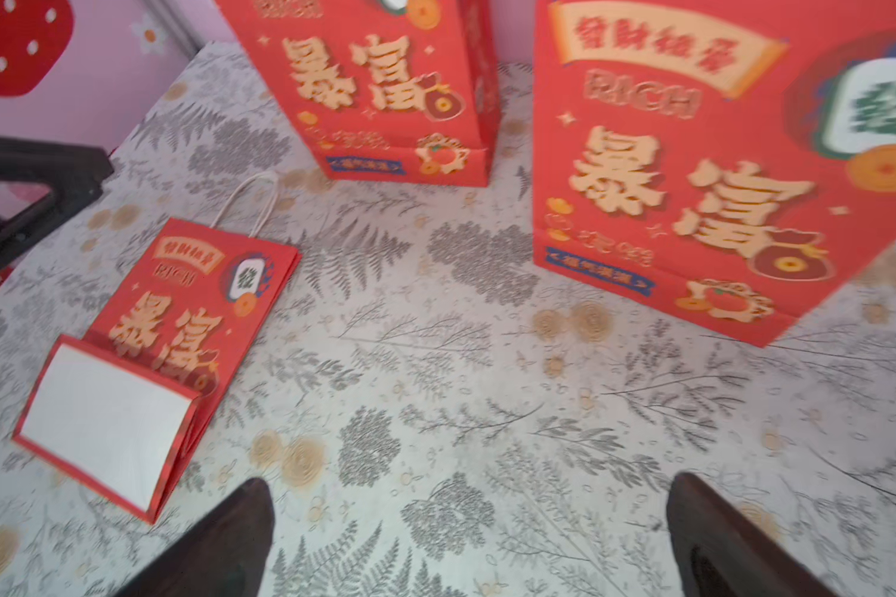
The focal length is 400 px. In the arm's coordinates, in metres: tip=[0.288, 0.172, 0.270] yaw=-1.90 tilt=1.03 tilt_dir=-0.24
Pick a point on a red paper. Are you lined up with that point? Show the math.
Red paper: pixel (767, 110)
Where the gripper would land if it went straight down: (517, 532)
Offset right in the image ≈ 0.140 m
Offset up in the image ≈ 0.162 m
Image right, in the arm's axes = (cos(yaw), sin(yaw)) = (cos(-1.90), sin(-1.90)) = (-0.323, -0.946)
Image up, in the arm's axes = (-sin(yaw), cos(yaw)) = (0.946, -0.323)
Move = offset right × image right + offset up × image up = 0.140 × (-0.323, -0.946) + 0.162 × (0.946, -0.323) = (0.108, -0.185) m
Target = tip + move = (0.288, 0.172) + (0.108, -0.185) = (0.396, -0.013) m
Length of the move = √(0.108² + (-0.185)²) = 0.214 m
Lined up (within 0.02 m)? 0.214 ≥ 0.02, so no
